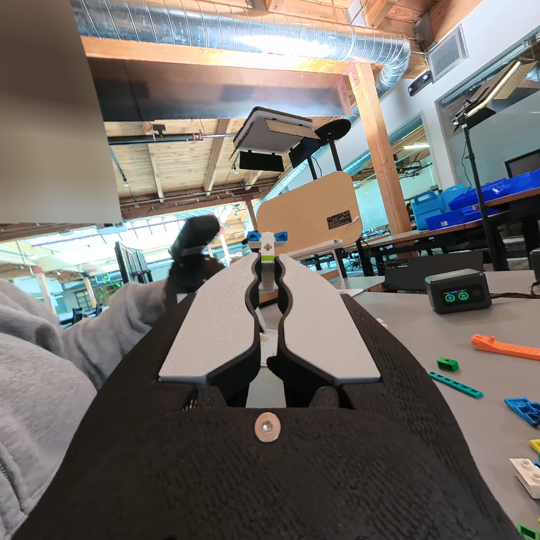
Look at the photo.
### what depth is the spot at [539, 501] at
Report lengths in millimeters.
Approximately 125 mm

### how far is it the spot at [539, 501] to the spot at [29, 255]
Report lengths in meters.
Approximately 7.121 m

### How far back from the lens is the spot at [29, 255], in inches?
Approximately 191.3 in

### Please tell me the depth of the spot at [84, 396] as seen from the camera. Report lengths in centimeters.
Approximately 25.0 cm

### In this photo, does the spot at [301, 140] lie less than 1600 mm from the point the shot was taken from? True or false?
True

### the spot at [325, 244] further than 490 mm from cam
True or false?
True

